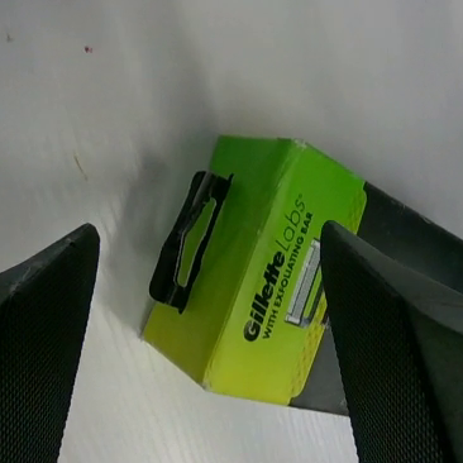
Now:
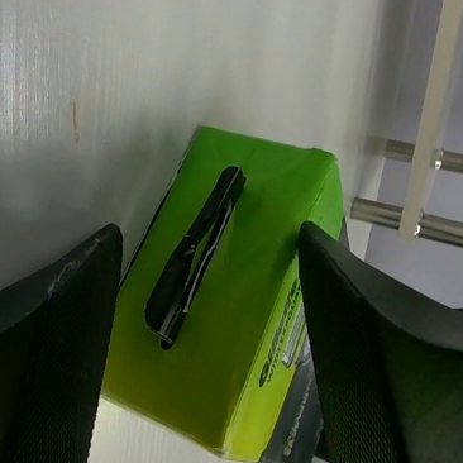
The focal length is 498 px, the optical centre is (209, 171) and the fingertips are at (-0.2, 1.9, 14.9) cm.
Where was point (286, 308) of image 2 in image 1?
[272, 276]
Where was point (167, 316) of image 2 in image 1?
[169, 290]
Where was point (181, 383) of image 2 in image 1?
[187, 338]
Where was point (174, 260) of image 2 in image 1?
[166, 249]
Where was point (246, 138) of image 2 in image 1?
[244, 139]
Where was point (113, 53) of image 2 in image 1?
[95, 114]
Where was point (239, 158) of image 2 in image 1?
[236, 158]
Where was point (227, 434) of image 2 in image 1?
[206, 374]
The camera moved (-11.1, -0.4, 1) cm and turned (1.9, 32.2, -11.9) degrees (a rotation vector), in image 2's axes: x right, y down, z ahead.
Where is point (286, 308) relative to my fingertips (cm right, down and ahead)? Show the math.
In image 1: (272, 276)
Lens distortion: small
Without the rotation = (272, 276) rotated by (-1.9, -32.2, 11.9) degrees = (-51, 286)
Disparity in x = -51 − 286 = -337 px
Pixels from centre = -51 − 209 = -260 px
Depth = (focal length × move right − pixels from centre × move ahead) ÷ disparity = (498 × (-11.1) − (-260) × 1) ÷ (-337) = (-5527.8 − (-260)) ÷ (-337) = -5267.8 ÷ (-337) = 15.6 cm
Right of the camera = (x − centre x) × depth ÷ focal length = (286 − 209) × 15.6 ÷ 498 = 2.4 cm
Down from the camera = (y − centre y) × depth ÷ focal length = (308 − 171) × 15.6 ÷ 498 = 4.3 cm
Offset = (right, down, depth) − fingertips = (2.4, 4.3, 15.6) − (-0.2, 1.9, 14.9) = (2.6, 2.4, 0.7) cm
Between the fingers? no
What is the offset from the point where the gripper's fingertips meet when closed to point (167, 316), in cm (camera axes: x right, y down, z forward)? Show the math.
In image 1: (169, 290)
Lens distortion: small
Without the rotation = (169, 290) rotated by (-1.9, -32.2, 11.9) degrees = (-200, 293)
Disparity in x = -200 − 167 = -367 px
Pixels from centre = -200 − 209 = -409 px
Depth = (focal length × move right − pixels from centre × move ahead) ÷ disparity = (498 × (-11.1) − (-409) × 1) ÷ (-367) = (-5527.8 − (-409)) ÷ (-367) = -5118.8 ÷ (-367) = 13.9 cm
Right of the camera = (x − centre x) × depth ÷ focal length = (167 − 209) × 13.9 ÷ 498 = -1.2 cm
Down from the camera = (y − centre y) × depth ÷ focal length = (316 − 171) × 13.9 ÷ 498 = 4.0 cm
Offset = (right, down, depth) − fingertips = (-1.2, 4.0, 13.9) − (-0.2, 1.9, 14.9) = (-1.0, 2.1, -1.0) cm
Between the fingers? yes
